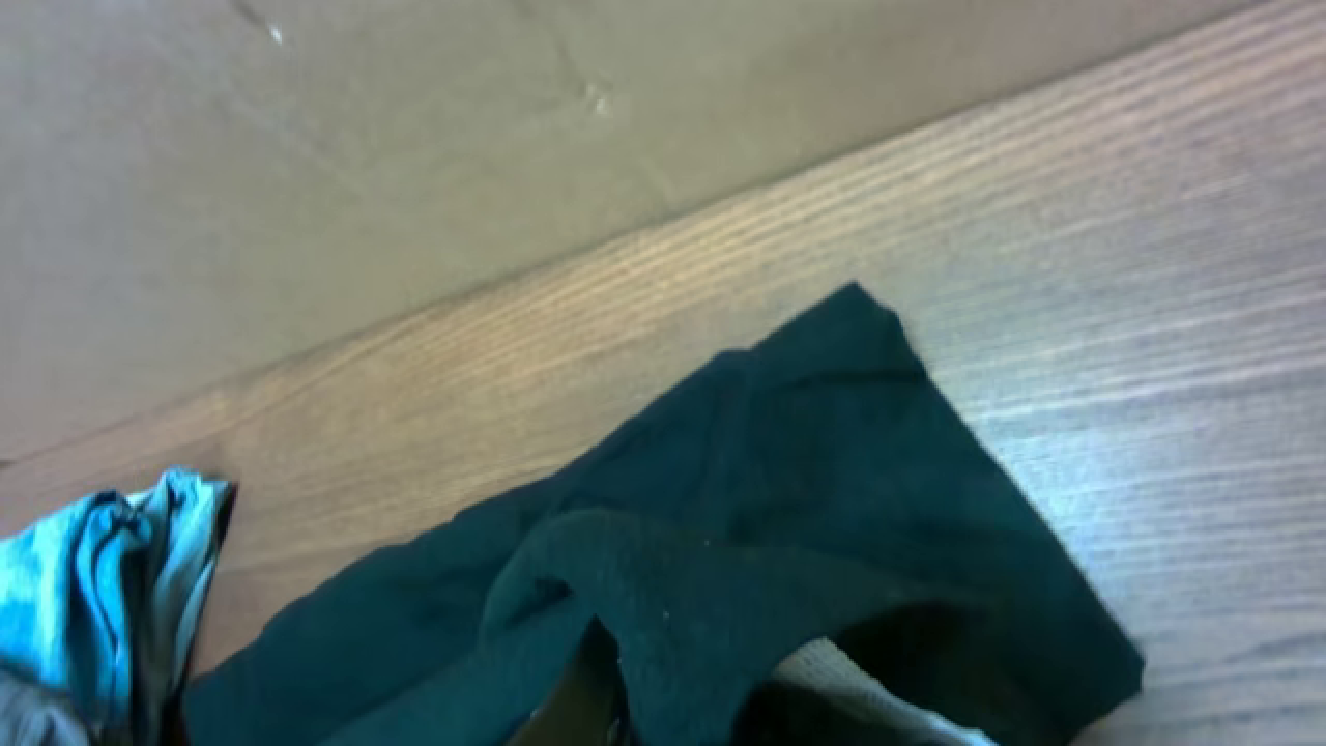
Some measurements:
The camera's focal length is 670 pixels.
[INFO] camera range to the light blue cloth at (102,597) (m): 0.456
